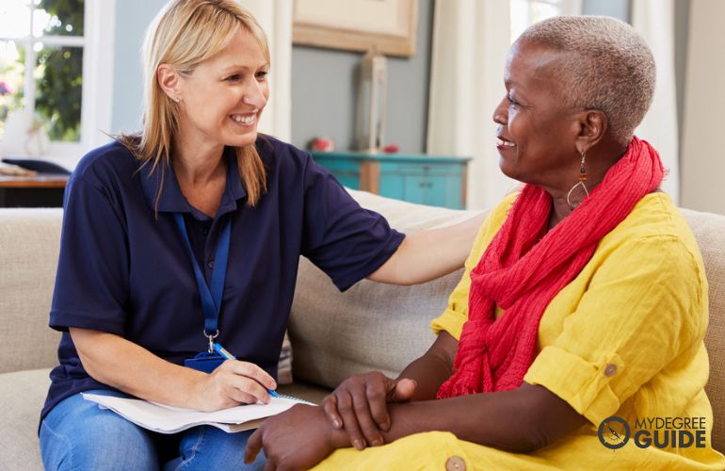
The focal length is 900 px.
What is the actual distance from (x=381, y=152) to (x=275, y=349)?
2.92 meters

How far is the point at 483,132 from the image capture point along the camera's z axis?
5.04 meters

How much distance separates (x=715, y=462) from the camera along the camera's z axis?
1.35 meters

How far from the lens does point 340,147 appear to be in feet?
15.6

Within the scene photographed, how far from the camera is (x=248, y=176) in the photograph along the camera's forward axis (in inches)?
71.0

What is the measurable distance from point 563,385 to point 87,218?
0.93 meters

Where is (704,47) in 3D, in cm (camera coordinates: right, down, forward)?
(237, -130, 621)

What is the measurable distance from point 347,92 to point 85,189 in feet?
10.4

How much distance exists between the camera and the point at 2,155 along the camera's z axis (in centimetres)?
391

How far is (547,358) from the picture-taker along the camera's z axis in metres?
1.22

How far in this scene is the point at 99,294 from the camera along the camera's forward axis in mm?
1643

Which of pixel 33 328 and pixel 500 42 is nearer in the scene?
pixel 33 328

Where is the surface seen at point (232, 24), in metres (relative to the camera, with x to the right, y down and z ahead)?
(-0.25, -0.40, 1.70)

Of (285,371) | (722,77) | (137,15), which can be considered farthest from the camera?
(722,77)

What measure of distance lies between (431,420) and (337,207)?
740 millimetres

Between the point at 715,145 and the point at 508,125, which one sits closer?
the point at 508,125

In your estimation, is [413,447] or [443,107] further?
[443,107]

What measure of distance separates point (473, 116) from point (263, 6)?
1.64 meters

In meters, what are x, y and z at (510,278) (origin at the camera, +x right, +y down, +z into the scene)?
(0.22, 0.06, 1.36)

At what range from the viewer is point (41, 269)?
2.22 meters

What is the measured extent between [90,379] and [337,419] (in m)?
0.65

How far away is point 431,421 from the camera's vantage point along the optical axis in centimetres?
125

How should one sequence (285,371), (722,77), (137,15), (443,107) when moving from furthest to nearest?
(722,77), (443,107), (137,15), (285,371)
